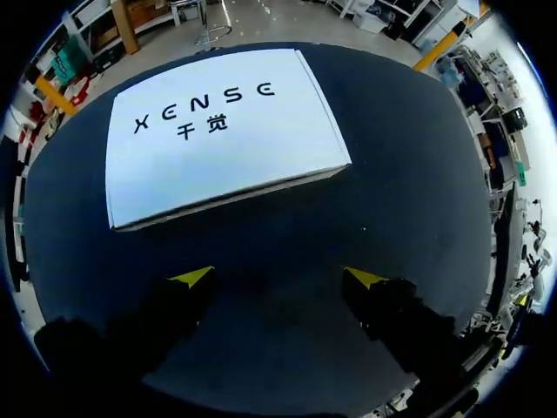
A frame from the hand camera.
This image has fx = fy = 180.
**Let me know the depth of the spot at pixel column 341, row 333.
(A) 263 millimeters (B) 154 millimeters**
(B) 154 millimeters

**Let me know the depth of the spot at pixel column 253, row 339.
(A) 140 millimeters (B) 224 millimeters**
(A) 140 millimeters

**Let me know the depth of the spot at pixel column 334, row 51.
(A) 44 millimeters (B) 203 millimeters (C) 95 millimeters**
(B) 203 millimeters

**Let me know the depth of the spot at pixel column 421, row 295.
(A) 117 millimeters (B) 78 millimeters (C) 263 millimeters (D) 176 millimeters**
(D) 176 millimeters

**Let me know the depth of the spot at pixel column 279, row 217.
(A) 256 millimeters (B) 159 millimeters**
(B) 159 millimeters

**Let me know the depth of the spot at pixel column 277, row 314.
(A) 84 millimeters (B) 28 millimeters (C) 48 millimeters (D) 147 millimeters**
(D) 147 millimeters

